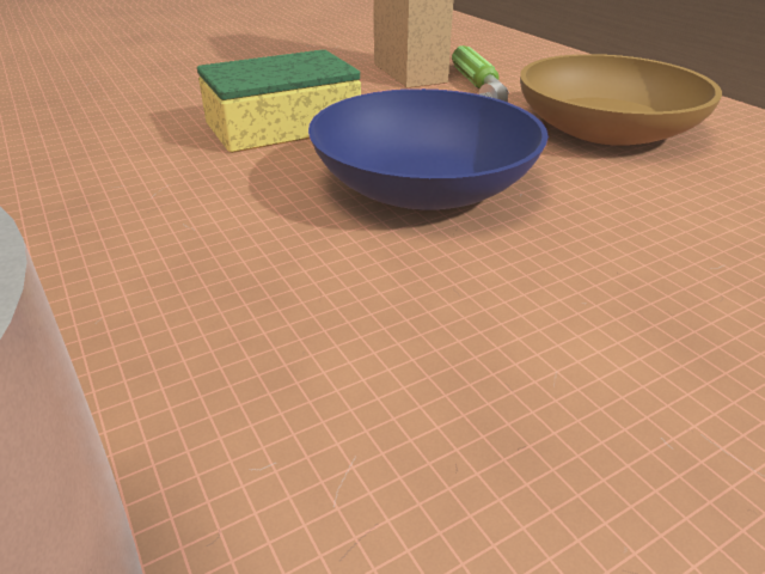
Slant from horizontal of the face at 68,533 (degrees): 89
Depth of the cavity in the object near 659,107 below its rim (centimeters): 2.6
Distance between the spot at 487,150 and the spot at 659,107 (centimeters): 16.1
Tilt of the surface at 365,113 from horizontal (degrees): 62
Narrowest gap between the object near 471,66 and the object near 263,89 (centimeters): 11.3
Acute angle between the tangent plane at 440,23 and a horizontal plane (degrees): 90
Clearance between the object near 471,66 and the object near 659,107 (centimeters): 1.9
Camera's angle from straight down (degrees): 54
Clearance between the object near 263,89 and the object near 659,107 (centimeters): 11.0
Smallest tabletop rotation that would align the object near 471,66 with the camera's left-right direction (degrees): 78
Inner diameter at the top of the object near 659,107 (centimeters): 12.2
